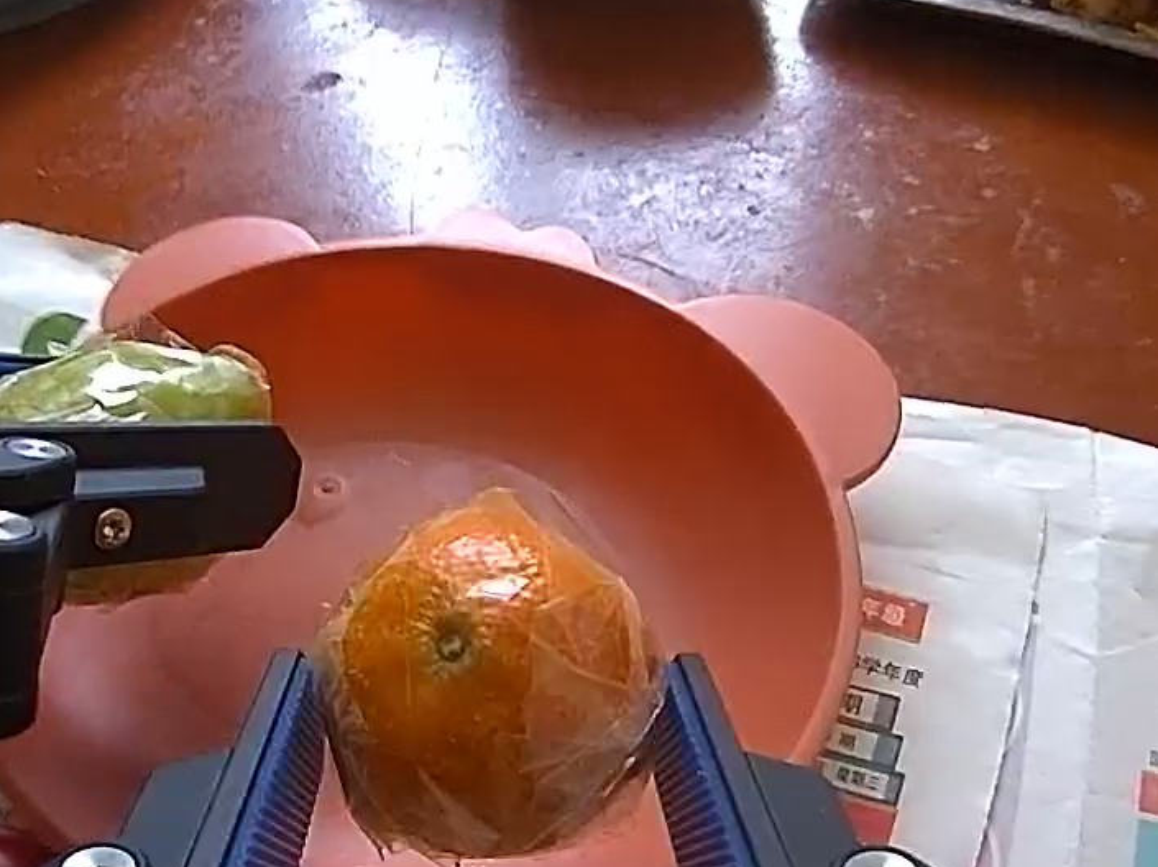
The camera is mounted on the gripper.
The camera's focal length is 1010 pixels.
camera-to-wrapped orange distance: 9.4cm
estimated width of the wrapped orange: 3.3cm
